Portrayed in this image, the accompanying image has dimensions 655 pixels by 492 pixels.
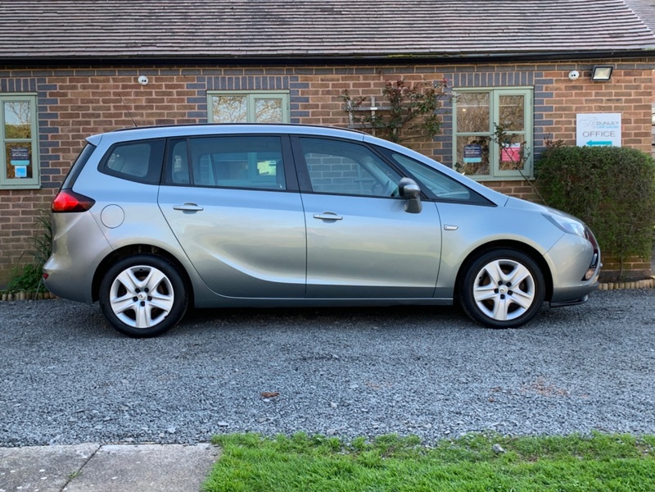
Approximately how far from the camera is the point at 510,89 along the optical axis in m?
9.15

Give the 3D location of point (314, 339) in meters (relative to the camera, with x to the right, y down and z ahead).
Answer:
(-0.10, 0.76, 5.68)

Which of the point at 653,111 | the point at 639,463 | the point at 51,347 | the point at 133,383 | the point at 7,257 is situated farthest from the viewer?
the point at 653,111

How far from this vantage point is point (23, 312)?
24.0 feet

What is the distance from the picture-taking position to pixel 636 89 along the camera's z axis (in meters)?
9.16

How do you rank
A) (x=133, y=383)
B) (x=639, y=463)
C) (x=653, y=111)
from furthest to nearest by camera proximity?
(x=653, y=111) > (x=133, y=383) > (x=639, y=463)

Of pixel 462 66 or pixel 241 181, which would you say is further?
pixel 462 66

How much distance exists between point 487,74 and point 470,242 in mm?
4014

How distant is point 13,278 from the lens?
8594mm

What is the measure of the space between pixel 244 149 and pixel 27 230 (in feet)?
14.1

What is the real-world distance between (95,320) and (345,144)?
2936 millimetres

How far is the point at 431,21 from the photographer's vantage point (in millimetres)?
9867

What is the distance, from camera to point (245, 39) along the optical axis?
9.20m

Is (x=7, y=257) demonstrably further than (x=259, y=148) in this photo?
Yes

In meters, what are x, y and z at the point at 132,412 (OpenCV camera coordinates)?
(-1.10, 0.94, 3.93)

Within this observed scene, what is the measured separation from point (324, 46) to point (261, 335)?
4.66 m

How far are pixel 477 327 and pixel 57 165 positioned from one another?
583cm

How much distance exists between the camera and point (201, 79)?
895 centimetres

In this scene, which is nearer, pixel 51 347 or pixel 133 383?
pixel 133 383

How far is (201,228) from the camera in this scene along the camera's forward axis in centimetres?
573

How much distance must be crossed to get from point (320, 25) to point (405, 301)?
5.21 m

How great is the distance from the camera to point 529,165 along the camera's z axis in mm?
9195

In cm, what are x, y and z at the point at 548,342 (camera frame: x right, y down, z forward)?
(175, 76, 553)
